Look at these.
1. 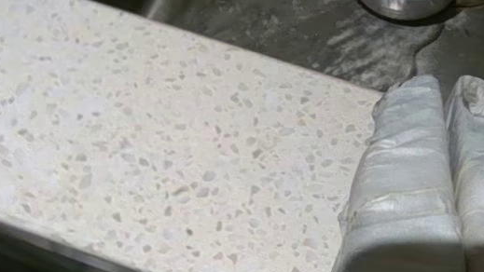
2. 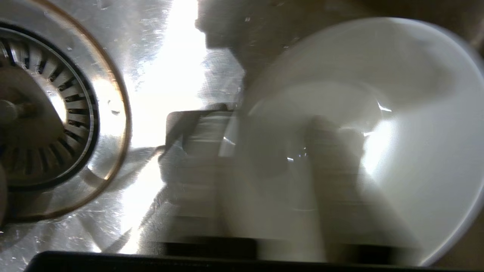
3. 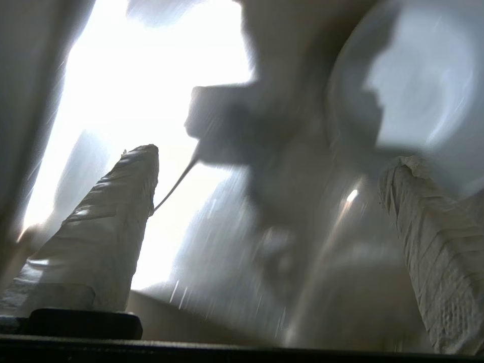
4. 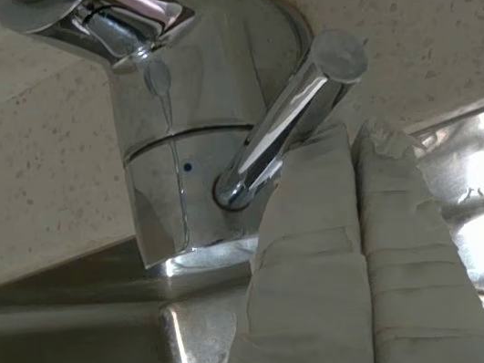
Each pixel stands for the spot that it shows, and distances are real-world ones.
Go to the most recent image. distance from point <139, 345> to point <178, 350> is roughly 4.2 cm
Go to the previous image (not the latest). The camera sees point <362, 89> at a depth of 20.8 cm.
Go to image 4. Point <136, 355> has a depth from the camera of 45.7 cm.
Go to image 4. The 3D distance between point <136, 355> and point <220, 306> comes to 7.5 cm.
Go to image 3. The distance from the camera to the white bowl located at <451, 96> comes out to 20.7 cm.
